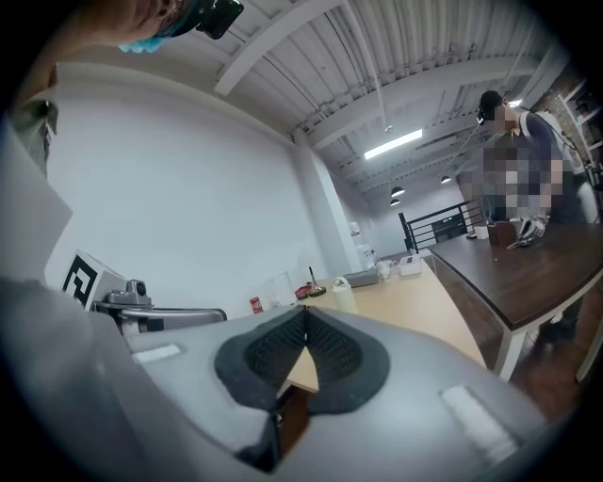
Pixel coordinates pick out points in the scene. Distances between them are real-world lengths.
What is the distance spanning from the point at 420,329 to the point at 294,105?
242.3 cm

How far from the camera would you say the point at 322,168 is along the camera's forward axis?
81.53 inches

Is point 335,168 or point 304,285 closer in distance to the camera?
point 304,285

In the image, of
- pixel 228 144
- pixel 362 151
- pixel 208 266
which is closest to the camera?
pixel 208 266

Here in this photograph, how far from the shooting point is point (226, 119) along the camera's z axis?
3.493 ft

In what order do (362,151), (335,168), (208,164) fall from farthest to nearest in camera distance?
1. (335,168)
2. (362,151)
3. (208,164)

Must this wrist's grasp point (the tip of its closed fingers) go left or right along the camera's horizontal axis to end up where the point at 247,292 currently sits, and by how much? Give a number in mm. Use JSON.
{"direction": "left", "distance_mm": 366}

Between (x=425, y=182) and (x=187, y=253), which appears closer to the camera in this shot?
(x=187, y=253)

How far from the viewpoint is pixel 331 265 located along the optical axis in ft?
5.841

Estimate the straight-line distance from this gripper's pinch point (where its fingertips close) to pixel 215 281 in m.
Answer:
0.798

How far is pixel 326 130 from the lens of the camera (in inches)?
73.02

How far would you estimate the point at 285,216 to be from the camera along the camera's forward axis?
4.521ft

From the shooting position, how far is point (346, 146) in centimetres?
268.1

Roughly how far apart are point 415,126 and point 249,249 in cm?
406.2

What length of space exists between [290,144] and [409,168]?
434.0 cm

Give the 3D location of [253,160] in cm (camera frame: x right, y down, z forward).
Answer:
(-50.6, -74.1, 123.8)

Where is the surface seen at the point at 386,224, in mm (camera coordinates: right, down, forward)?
(3066, -465, 4971)

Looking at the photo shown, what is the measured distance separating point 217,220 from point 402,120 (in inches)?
141.67

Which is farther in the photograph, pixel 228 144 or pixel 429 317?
pixel 228 144

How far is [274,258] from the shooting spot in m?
1.109

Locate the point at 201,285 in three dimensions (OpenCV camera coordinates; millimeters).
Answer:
(-551, 258, 626)

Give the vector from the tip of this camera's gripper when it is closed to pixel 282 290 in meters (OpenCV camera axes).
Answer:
(-0.145, 0.291, 0.761)

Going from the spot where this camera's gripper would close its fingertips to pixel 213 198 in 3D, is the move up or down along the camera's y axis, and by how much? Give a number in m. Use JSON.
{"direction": "up", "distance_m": 0.307}

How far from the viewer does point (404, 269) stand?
27.55 inches

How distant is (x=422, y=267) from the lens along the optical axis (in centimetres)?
69.3

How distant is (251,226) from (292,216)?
55.0 centimetres

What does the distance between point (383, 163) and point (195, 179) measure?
460.8 cm
